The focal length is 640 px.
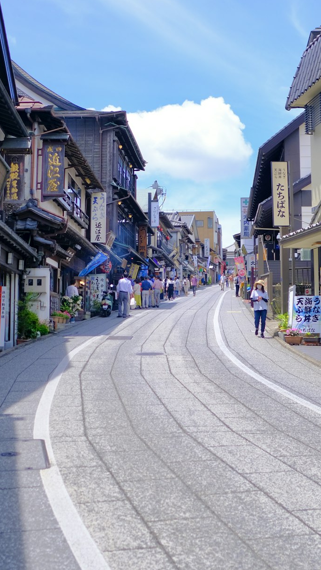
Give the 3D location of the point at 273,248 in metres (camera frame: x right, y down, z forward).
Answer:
(5.88, -1.88, 33.12)

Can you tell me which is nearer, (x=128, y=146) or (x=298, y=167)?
(x=298, y=167)

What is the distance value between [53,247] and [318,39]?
12.4 meters

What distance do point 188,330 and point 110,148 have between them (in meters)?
21.5

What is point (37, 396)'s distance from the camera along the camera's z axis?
386 inches

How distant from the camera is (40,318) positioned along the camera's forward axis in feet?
73.8

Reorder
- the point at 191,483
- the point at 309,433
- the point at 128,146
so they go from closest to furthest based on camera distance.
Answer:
the point at 191,483 → the point at 309,433 → the point at 128,146

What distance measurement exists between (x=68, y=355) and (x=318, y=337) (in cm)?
726

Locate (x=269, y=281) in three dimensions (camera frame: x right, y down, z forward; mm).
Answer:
(5091, -159, 29901)

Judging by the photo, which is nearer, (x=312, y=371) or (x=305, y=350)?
(x=312, y=371)

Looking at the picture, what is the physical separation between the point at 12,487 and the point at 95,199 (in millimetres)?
31173

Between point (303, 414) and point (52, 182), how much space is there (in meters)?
16.2

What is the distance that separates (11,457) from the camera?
639 centimetres

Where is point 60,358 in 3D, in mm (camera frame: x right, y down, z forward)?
(-2221, 1630, 14482)

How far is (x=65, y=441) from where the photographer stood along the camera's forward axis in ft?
23.1

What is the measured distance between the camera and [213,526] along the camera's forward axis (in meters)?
4.56

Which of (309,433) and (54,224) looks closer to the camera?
(309,433)

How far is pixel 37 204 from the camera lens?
76.4 ft

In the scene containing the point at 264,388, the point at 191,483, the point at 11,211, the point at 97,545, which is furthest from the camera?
the point at 11,211

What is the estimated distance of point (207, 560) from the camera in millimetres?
3993

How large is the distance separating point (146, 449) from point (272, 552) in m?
2.72

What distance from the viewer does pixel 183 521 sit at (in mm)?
4653

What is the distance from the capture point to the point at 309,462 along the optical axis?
20.6 ft
